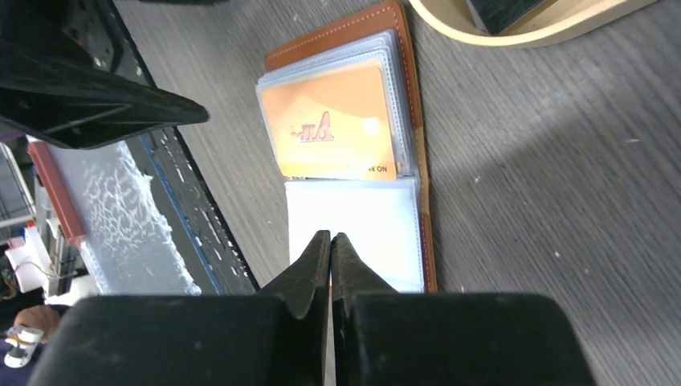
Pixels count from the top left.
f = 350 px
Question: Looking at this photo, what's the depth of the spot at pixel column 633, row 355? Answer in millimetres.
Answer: 136 millimetres

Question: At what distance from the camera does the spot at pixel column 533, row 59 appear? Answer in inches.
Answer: 5.2 inches

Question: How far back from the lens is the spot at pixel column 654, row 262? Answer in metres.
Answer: 0.124 metres

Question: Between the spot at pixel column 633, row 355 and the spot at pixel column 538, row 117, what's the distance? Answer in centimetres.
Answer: 10.1 centimetres

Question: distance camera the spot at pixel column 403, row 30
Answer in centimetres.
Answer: 15.3 centimetres

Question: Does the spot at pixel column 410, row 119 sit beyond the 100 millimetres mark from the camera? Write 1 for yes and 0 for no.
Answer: 1

